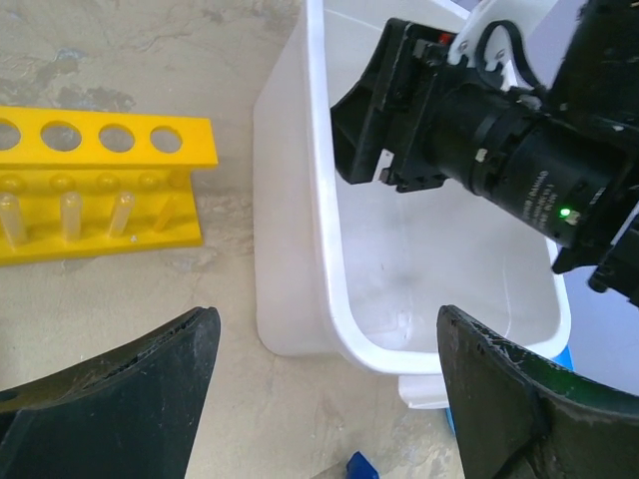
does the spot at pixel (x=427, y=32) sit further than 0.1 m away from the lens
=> Yes
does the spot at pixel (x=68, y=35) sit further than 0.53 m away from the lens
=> No
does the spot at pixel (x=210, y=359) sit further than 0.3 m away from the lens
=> No
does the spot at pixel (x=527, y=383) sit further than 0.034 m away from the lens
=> Yes
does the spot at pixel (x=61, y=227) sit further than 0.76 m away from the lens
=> No
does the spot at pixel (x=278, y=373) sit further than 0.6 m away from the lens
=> No
